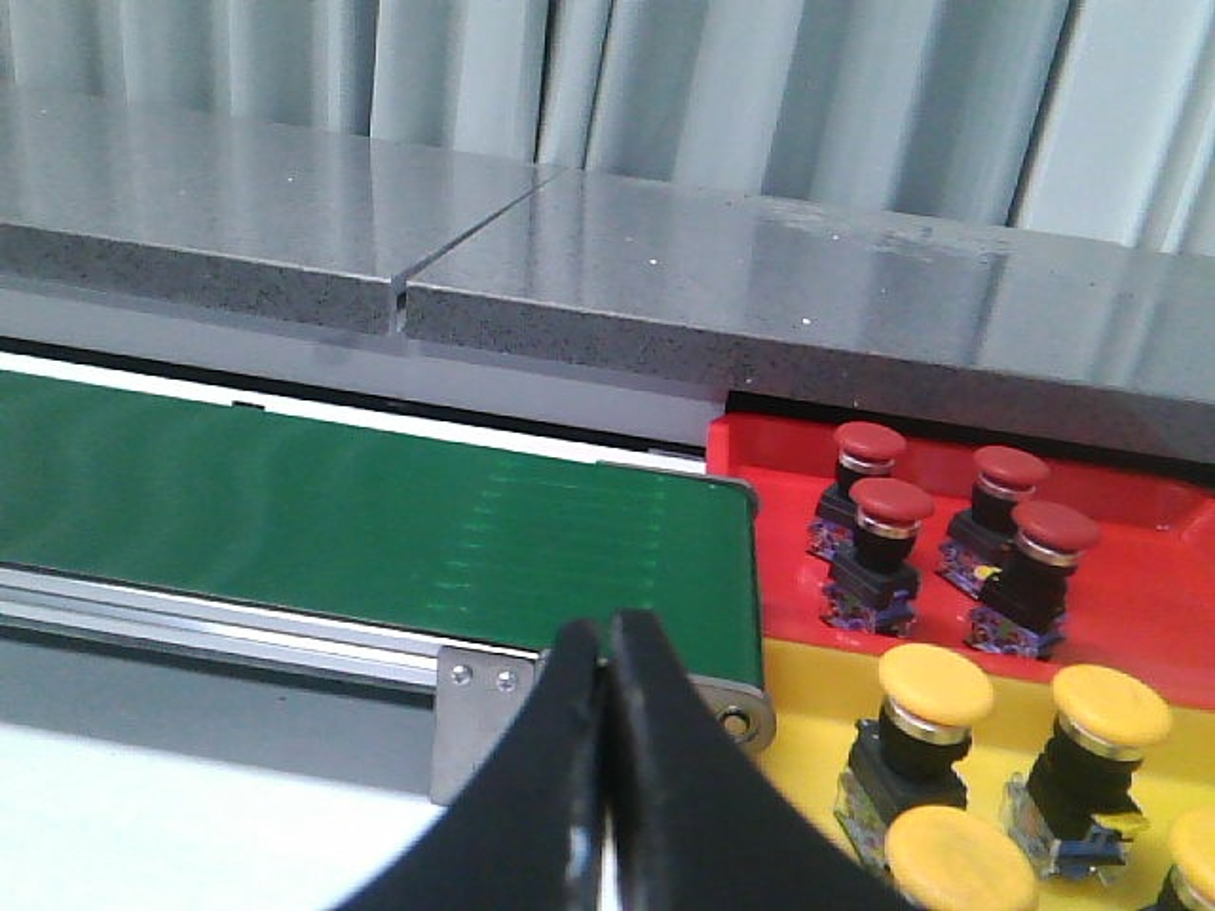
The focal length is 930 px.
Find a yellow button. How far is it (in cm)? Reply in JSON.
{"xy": [952, 862], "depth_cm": 24.4}
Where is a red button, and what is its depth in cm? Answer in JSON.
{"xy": [1052, 526], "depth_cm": 41.9}
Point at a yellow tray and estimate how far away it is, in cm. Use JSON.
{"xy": [824, 687], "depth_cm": 40.0}
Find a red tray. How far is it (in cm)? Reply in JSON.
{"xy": [1141, 598], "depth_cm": 52.3}
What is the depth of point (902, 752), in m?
0.313
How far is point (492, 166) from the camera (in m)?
1.098
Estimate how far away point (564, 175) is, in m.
1.090
